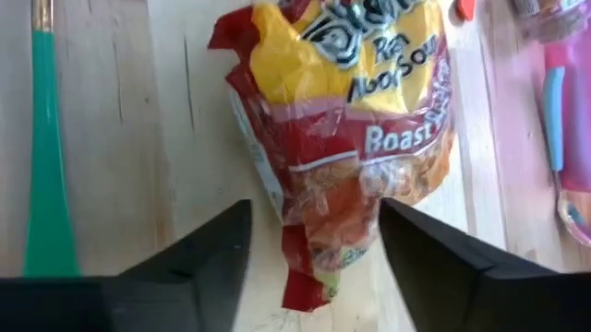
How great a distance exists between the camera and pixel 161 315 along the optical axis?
1.89 inches

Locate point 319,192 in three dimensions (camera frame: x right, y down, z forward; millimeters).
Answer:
(8, 9, 98)

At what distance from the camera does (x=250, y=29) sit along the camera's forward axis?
0.087 m

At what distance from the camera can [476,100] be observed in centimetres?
21.0

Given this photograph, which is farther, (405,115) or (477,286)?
(405,115)

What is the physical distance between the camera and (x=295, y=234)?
0.108 m

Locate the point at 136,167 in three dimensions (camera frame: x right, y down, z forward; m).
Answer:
(-0.054, 0.001, 0.103)

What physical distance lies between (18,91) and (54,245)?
4.7 centimetres

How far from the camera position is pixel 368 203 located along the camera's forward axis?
0.105 m

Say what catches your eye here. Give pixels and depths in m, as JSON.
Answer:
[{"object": "snack bag", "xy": [346, 138], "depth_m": 0.095}]

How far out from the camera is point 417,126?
0.368 feet

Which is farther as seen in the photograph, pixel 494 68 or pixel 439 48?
pixel 494 68

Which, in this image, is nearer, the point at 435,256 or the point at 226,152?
the point at 435,256

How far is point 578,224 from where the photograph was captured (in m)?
0.255

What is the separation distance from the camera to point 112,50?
101 millimetres

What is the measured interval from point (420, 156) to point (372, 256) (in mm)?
63

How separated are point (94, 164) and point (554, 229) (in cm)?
33.7

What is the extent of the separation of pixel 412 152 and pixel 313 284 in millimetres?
61
